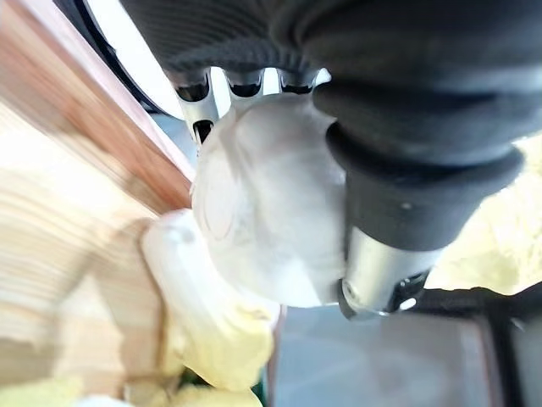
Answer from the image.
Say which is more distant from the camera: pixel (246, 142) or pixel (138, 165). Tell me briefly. I'd go with pixel (138, 165).
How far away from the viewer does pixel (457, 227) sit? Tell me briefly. 6.5 centimeters or so.
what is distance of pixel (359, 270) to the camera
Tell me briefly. Maybe 8.5 centimeters.
